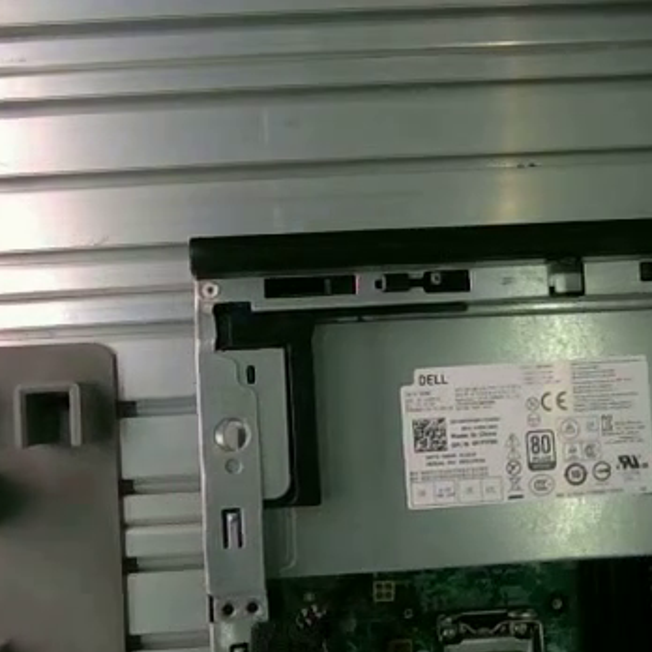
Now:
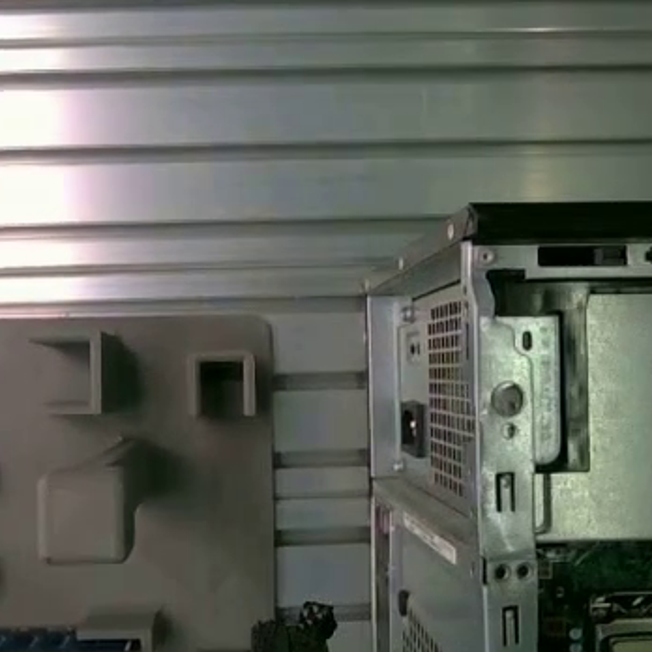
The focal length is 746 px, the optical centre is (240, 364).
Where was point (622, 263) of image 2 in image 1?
[351, 292]
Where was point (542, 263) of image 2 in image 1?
[269, 295]
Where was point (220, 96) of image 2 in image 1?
[60, 125]
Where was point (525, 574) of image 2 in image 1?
[254, 611]
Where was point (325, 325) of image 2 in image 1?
[169, 350]
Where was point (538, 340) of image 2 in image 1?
[263, 373]
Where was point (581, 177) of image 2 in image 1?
[426, 194]
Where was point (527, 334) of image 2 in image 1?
[250, 368]
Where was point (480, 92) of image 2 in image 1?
[321, 113]
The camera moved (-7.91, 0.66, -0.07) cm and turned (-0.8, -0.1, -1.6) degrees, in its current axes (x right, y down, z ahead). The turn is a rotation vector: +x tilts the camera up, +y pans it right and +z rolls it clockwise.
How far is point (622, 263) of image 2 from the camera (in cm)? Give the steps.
Same point in image 1: (351, 292)
Lens distortion: small
Without the rotation = (351, 292) rotated by (0.8, 0.1, 1.6) degrees = (355, 285)
Disparity in x = 355 - 622 = -267 px
Pixels from centre = 355 - 240 = 115 px
Depth = (focal length * move right - pixels from centre * move ahead) / disparity = (746 * (-7.91) - 115 * (-0.07)) / (-267) = (-5900.86 - (-8.05)) / (-267) = -5892.81 / (-267) = 22.1 cm
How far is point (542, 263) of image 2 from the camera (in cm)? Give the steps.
Same point in image 1: (269, 295)
Lens distortion: small
Without the rotation = (269, 295) rotated by (0.8, 0.1, 1.6) degrees = (272, 285)
Disparity in x = 272 - 542 = -270 px
Pixels from centre = 272 - 240 = 32 px
Depth = (focal length * move right - pixels from centre * move ahead) / disparity = (746 * (-7.91) - 32 * (-0.07)) / (-270) = (-5900.86 - (-2.24)) / (-270) = -5898.62 / (-270) = 21.8 cm
